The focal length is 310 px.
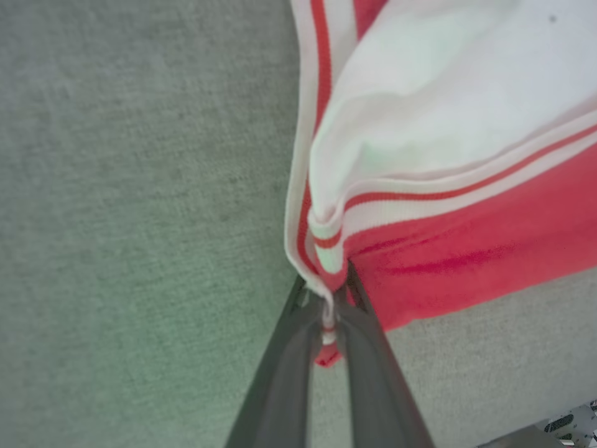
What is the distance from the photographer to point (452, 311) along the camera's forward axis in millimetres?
115

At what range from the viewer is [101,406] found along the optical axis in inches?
4.92

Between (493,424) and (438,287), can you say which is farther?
(493,424)

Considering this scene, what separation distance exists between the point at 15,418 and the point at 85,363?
4.2 centimetres

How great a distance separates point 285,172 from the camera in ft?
0.33

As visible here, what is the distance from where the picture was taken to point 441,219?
0.338 ft

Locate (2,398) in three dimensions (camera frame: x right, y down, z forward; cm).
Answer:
(-11.3, 6.6, 12.2)

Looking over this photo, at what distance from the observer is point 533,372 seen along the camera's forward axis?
13.7cm

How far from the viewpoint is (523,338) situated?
12.8cm

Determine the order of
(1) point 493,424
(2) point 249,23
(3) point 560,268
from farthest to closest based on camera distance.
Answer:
(1) point 493,424 → (3) point 560,268 → (2) point 249,23

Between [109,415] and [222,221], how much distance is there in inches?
3.70

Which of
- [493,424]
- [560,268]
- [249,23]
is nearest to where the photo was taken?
[249,23]

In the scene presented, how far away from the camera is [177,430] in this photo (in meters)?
0.13

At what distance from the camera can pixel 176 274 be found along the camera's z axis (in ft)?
0.36

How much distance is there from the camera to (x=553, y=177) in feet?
0.33

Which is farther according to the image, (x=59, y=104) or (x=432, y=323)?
(x=432, y=323)

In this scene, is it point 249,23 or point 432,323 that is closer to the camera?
point 249,23

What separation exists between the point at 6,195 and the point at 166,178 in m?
0.05

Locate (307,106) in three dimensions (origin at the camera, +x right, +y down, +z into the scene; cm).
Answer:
(0.3, -3.5, 9.0)

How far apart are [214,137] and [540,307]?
14.7 centimetres

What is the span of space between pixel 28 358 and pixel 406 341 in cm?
14.2

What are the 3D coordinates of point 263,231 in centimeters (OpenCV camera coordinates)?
(-1.2, 0.3, 10.5)

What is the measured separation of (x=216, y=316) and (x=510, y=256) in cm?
11.3
